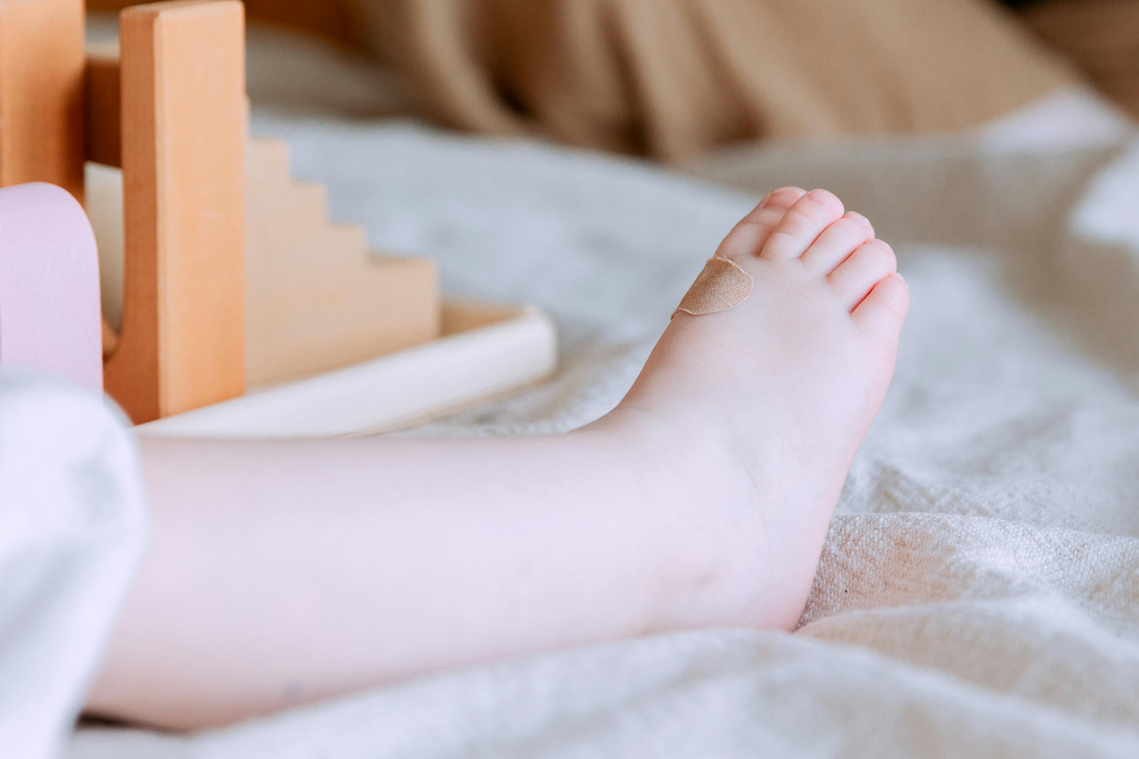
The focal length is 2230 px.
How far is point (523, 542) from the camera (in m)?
0.579
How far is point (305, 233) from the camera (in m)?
0.758
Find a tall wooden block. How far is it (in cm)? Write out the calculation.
Location: (181, 208)
Edges: (177, 412), (187, 0)
Apparent size = sqrt((187 - 177)^2 + (412 - 0)^2) = 412 px
Physical size: about 12.5 cm
Depth = focal length * physical size / apparent size = 2230 * 12.5 / 412 = 67.7 cm
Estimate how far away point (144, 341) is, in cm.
68.0
